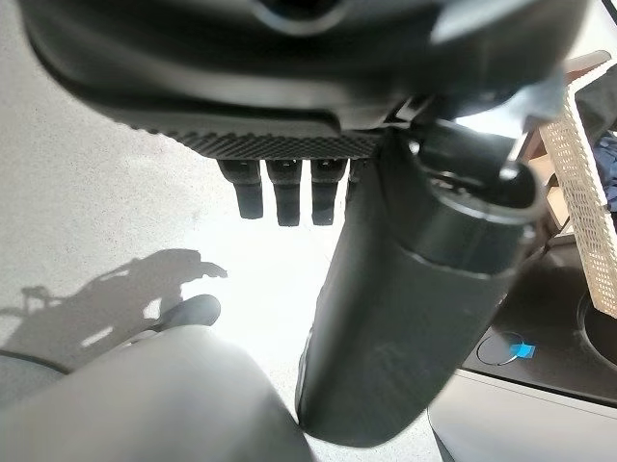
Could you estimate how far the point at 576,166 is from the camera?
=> approximately 53.9 cm
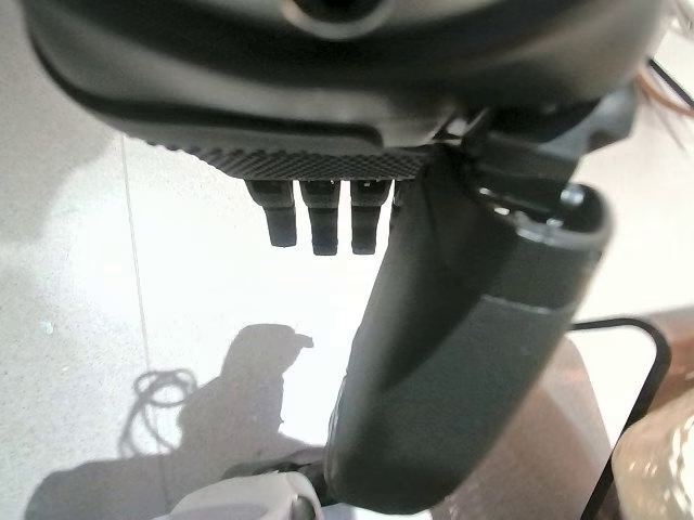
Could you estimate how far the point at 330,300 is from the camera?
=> approximately 60.6 cm
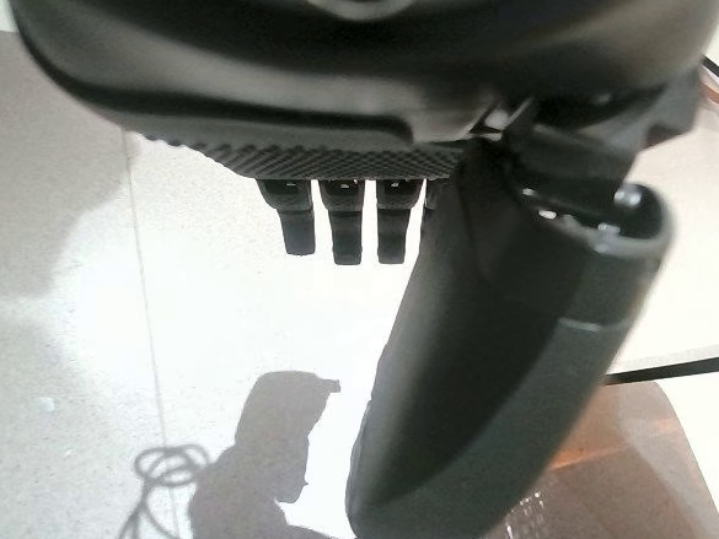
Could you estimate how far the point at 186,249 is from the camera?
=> approximately 63.5 cm
